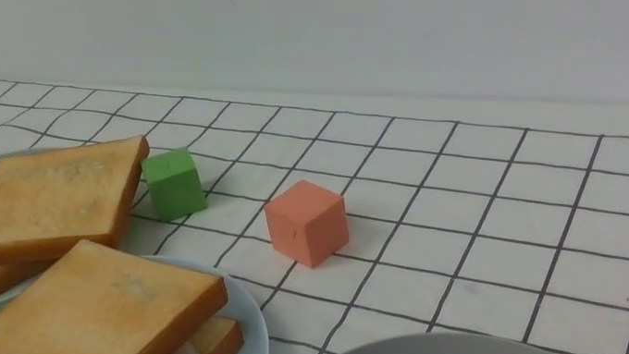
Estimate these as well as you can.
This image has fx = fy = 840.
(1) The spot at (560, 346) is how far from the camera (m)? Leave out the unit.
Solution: 0.434
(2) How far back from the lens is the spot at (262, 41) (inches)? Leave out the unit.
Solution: 26.7
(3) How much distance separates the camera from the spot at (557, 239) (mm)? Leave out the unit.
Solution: 501
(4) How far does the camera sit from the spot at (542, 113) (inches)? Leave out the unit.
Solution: 24.0
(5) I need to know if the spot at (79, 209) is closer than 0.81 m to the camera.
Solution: Yes.
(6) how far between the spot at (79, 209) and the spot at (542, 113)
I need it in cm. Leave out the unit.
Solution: 32.7
